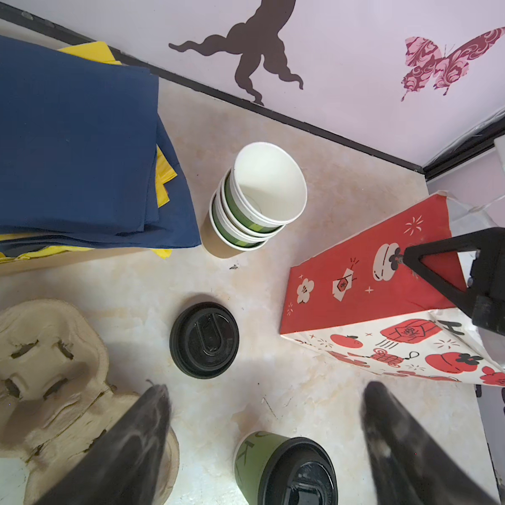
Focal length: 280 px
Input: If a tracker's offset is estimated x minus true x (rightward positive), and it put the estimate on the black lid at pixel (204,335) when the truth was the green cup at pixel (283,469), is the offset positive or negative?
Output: negative
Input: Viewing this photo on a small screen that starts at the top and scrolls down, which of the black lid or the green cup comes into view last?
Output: the green cup
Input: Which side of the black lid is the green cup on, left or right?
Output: right
